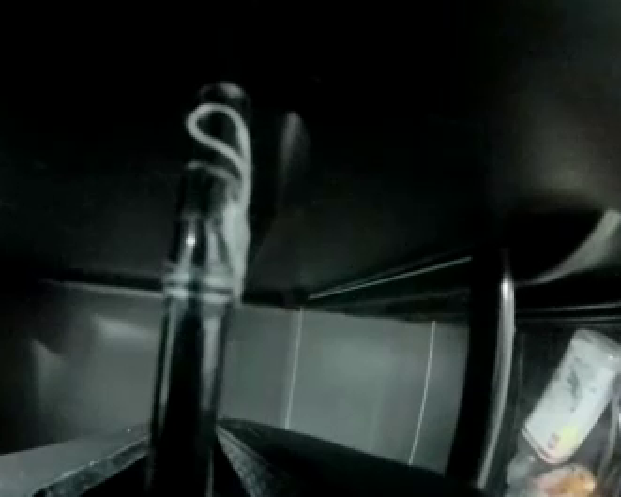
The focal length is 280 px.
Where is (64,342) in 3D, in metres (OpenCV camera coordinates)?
(-0.250, 0.100, 0.210)

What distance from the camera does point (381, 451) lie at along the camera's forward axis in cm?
27.5

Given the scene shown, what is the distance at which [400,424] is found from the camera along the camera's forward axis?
0.285 metres

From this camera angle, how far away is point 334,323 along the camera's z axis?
28.9 centimetres

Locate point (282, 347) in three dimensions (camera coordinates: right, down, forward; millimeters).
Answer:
(-24, 97, 270)

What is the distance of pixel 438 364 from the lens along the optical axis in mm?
308

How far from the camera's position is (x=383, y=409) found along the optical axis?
0.283 metres

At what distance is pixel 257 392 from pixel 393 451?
16.5 centimetres

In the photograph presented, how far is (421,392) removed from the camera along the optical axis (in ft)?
0.974

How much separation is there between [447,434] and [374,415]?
10.2 cm

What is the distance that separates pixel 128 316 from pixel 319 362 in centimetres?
20.0

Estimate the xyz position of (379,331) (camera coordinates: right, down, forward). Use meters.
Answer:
(0.074, 0.083, 0.300)

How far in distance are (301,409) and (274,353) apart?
0.063 meters

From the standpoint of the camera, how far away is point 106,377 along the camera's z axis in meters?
0.218

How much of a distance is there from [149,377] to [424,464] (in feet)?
1.052

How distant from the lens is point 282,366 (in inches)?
10.48

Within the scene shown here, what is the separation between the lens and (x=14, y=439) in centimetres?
16.3

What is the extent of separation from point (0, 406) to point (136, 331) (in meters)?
0.215
